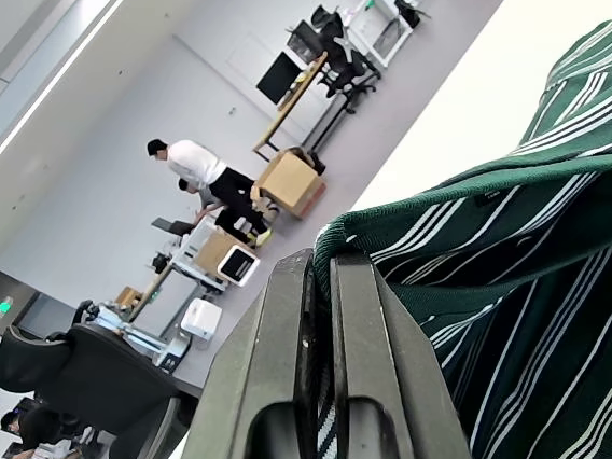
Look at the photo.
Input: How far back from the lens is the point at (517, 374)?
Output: I'd estimate 15.1 centimeters.
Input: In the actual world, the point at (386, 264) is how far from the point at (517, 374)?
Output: Just about 10.9 centimeters.
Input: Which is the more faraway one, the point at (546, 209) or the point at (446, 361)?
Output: I think the point at (446, 361).
